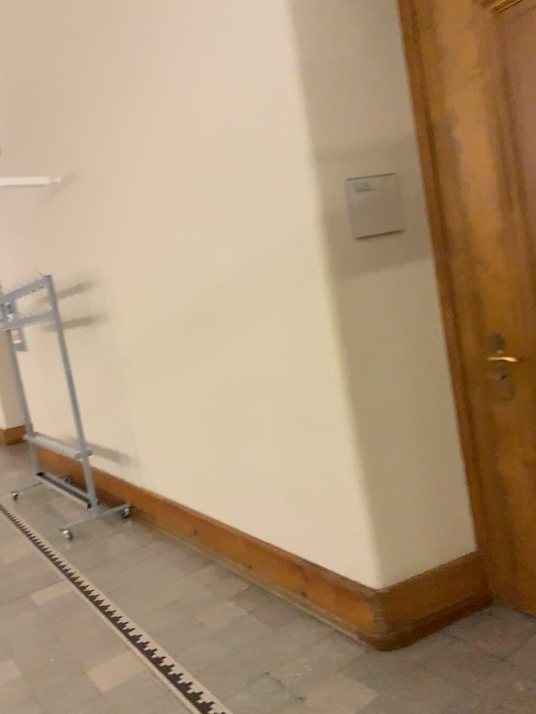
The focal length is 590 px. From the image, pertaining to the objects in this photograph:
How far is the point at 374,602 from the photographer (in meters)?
2.23

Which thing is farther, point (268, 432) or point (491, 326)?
point (268, 432)

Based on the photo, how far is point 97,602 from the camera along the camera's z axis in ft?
9.78

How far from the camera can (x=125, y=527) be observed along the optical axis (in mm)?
3965

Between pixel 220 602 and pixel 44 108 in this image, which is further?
pixel 44 108

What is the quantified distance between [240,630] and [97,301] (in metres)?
2.45

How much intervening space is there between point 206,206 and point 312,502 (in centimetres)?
139

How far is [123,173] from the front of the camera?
3369 millimetres

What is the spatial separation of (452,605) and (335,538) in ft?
1.71

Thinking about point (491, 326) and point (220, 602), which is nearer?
point (491, 326)

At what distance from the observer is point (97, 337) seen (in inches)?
169

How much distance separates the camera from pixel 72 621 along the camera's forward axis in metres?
2.84

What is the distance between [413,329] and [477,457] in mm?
566

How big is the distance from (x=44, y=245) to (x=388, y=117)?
3325 millimetres

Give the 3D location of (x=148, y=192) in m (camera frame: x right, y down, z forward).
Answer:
(-0.63, -0.83, 3.16)

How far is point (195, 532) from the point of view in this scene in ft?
11.3

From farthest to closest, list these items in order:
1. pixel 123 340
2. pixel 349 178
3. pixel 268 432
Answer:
1. pixel 123 340
2. pixel 268 432
3. pixel 349 178

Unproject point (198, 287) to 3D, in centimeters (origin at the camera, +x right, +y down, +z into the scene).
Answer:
(-34, -30, 291)

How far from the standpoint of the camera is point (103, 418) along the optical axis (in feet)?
14.7

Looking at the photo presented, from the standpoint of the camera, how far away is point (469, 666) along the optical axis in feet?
6.72

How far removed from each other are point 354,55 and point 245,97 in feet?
1.45

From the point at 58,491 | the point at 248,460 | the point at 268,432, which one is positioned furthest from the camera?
the point at 58,491

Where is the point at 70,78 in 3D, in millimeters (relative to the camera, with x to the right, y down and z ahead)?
(-1227, -1692, 3707)
